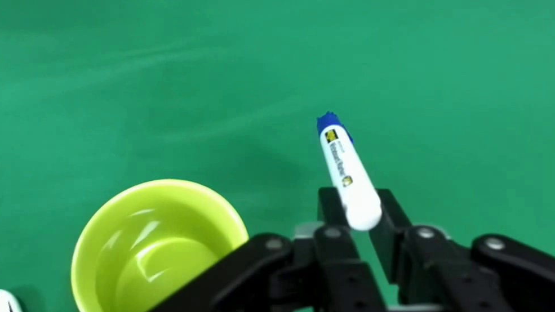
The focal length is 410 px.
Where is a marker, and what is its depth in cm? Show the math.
Position in the image: (350, 178)
Opposite edges: (331, 177), (362, 165)
Size in the image = √((362 - 331)² + (177 - 165)²) = 33 px
True size ≈ 1.4 cm
Distance = focal length × true size / size in the image = 410 × 1.4 / 33 = 17.4 cm
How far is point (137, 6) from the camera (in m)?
0.398
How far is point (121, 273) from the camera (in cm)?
26.6
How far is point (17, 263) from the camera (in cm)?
27.5
